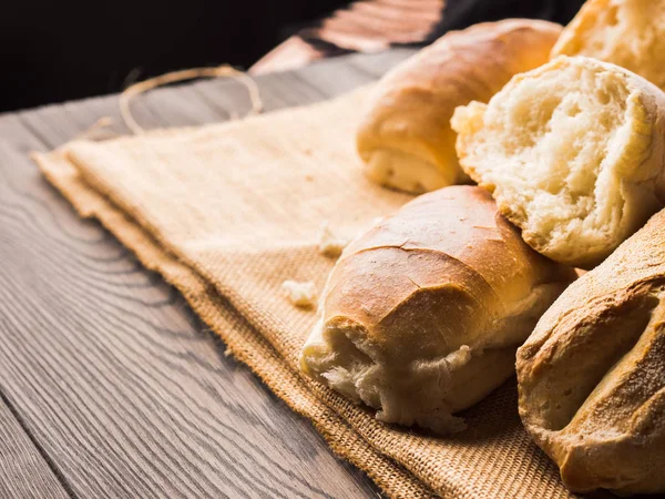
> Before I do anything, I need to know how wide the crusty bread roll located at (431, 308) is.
88 millimeters
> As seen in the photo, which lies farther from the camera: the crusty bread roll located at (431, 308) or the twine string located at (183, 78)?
the twine string
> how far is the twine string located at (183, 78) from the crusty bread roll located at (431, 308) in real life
443 millimeters
